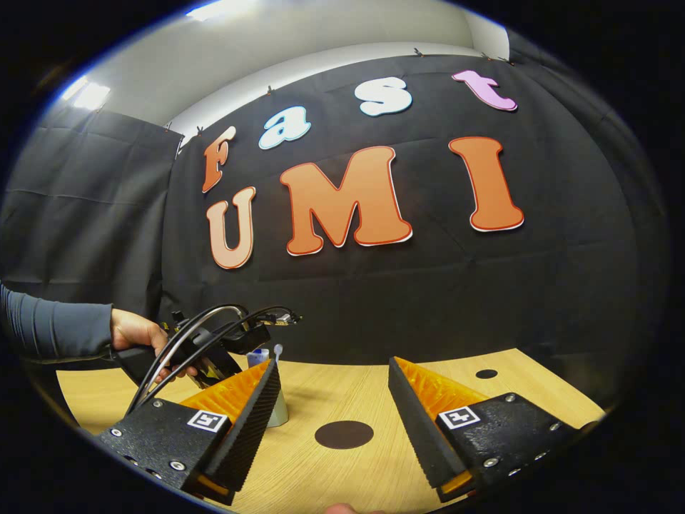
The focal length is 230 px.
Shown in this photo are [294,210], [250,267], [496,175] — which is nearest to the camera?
[496,175]

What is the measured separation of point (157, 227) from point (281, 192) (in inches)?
28.74

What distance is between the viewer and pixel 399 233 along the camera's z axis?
537 millimetres

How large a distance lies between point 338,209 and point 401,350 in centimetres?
45.0

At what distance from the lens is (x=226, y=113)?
2.899ft

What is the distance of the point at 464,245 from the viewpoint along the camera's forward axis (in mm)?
485

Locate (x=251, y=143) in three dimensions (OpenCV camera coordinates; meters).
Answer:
(-0.347, -0.505, 0.745)

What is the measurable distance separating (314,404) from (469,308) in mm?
420

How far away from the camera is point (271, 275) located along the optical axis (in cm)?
68.5

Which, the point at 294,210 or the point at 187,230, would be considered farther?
the point at 187,230

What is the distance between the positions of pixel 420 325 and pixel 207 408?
1.750 ft

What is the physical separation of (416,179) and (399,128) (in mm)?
192

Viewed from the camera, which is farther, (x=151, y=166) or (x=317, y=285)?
(x=151, y=166)

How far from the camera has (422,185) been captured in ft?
1.699

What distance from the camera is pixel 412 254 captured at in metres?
0.531

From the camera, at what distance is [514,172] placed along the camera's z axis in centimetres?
42.6

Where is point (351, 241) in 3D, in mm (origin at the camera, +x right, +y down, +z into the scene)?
(23, -44, 585)

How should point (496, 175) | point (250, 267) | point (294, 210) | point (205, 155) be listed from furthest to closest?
1. point (205, 155)
2. point (250, 267)
3. point (294, 210)
4. point (496, 175)

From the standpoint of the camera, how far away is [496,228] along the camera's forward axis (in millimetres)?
453

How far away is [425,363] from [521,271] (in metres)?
0.357

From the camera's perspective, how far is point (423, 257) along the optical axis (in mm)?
521

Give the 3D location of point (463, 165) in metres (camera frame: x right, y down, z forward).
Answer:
(0.307, -0.261, 0.479)

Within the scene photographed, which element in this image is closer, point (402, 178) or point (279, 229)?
point (402, 178)
